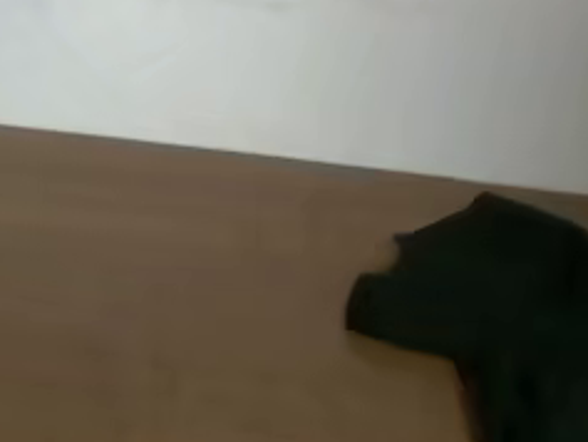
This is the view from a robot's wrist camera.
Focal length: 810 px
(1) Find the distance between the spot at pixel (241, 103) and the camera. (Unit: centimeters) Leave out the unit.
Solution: 60.9
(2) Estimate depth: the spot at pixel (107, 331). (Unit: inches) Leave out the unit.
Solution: 15.5
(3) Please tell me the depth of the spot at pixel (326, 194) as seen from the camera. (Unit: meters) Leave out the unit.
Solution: 0.585
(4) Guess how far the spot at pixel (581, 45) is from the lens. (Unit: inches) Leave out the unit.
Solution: 24.5
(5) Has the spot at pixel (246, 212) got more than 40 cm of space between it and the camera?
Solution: yep
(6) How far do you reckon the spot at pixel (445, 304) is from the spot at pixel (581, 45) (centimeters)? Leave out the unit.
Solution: 26.5
